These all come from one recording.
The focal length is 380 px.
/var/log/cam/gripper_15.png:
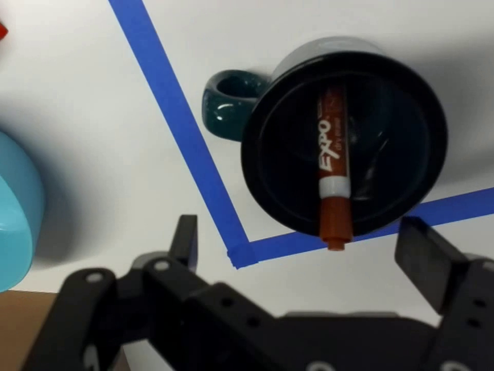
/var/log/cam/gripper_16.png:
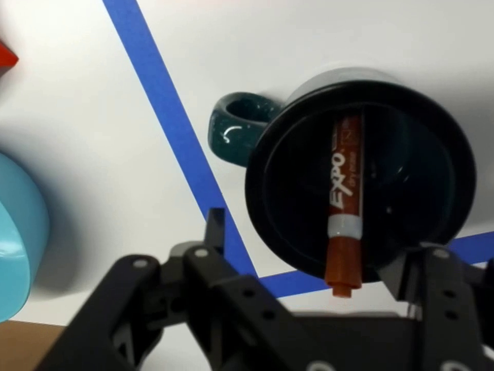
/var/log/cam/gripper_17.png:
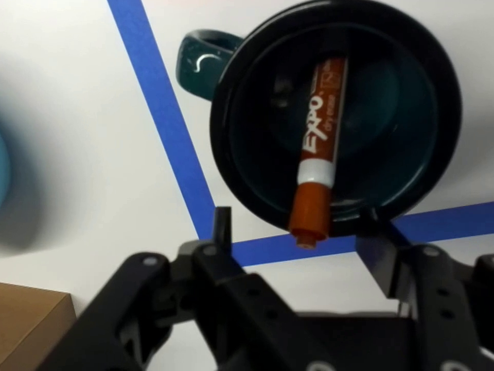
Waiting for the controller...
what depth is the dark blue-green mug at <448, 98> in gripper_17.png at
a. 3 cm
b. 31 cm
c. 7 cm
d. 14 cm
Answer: d.
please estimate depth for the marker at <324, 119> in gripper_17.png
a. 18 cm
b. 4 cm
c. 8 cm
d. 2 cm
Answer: a.
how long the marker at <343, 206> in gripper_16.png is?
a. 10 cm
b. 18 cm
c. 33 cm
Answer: a.
